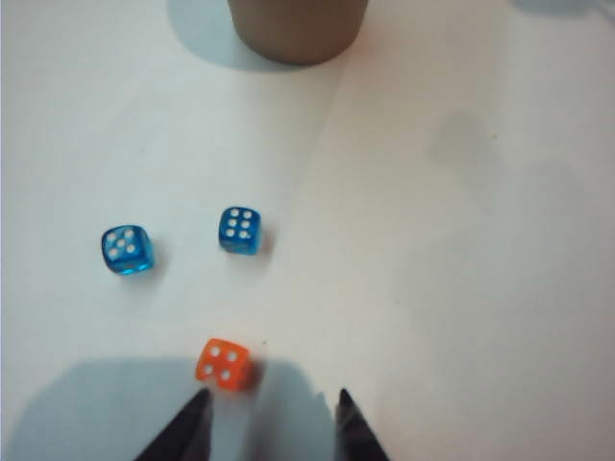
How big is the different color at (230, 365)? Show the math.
True span ≈ 1.6 cm
Edge pixels: (200, 355), (251, 373)
Apparent span = √((251 - 200)² + (373 - 355)²) = 54 px
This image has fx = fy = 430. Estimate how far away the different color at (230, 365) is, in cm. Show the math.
Depth = focal length · true span / apparent span = 430 · 1.6 / 54 = 12.7 cm
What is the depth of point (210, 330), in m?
0.13
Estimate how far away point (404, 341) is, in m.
0.14
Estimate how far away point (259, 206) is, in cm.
14.9
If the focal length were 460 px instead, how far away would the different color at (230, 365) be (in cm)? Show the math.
Depth = focal length · true span / apparent span = 460 · 1.6 / 54 = 13.6 cm
